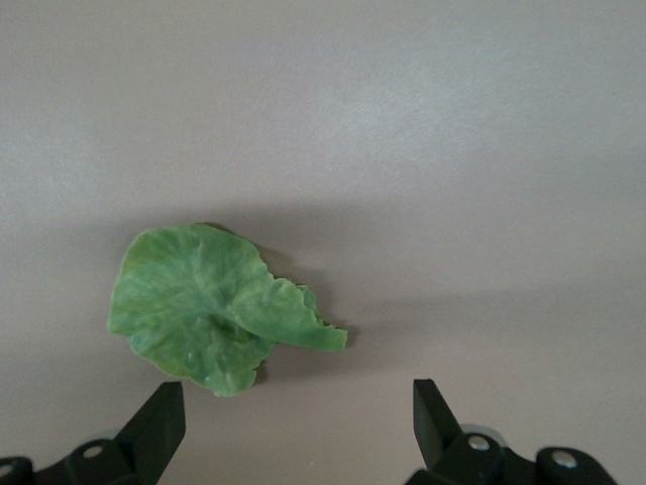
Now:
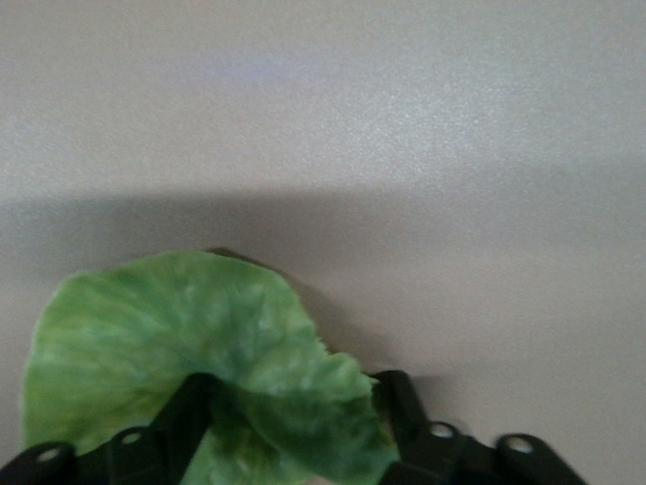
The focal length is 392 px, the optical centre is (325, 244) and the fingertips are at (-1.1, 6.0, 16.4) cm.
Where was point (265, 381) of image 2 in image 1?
[242, 300]
